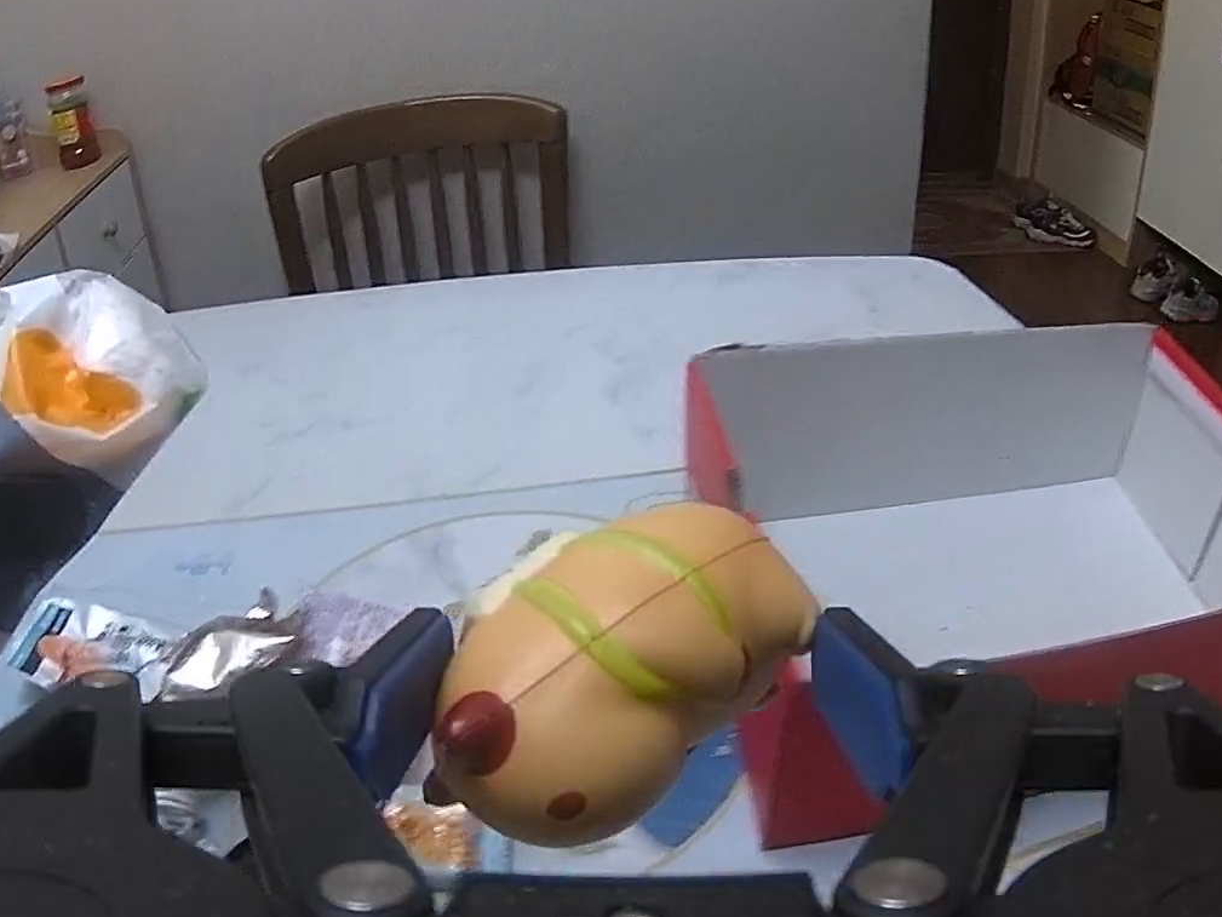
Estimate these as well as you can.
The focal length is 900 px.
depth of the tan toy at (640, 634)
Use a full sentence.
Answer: The distance from the camera to the tan toy at (640, 634) comes out to 12.7 cm.
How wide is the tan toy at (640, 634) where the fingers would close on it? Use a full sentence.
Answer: The width across the tan toy at (640, 634) works out to 3.8 cm.
